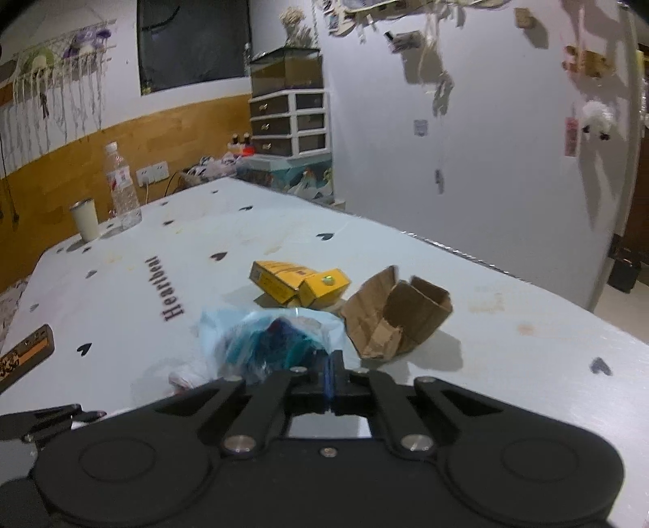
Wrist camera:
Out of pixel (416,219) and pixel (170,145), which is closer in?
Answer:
pixel (416,219)
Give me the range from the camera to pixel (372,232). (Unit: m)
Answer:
0.474 m
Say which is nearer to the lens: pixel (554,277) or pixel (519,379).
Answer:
pixel (519,379)
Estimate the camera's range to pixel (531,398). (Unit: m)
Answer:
0.195 m
